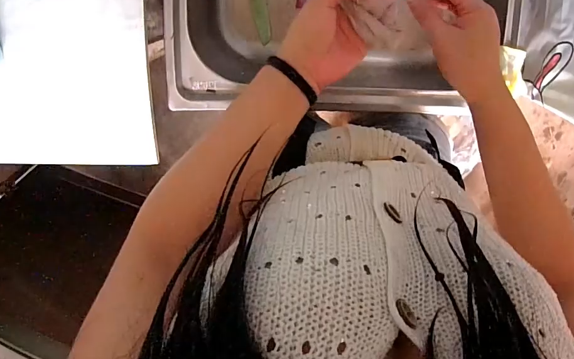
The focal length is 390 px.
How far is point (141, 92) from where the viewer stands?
18.55 inches

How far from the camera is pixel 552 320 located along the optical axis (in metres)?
0.167

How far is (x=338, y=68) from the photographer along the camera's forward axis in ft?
1.110

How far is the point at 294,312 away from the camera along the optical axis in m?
0.174

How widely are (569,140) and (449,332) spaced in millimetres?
1706

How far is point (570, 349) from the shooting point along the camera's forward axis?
0.527ft

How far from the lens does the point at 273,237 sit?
8.77 inches

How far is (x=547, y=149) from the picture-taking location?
1.355 metres

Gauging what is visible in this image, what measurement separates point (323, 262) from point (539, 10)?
1.908 feet

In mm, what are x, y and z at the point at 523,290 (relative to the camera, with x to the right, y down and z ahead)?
(130, 65, 180)

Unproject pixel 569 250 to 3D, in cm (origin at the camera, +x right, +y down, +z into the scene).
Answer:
(24.8, 6.8, 27.0)

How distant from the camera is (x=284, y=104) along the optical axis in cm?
31.3

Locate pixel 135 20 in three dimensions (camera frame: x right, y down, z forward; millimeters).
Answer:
(-194, -194, 427)

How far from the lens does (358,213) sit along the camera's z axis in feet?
0.801
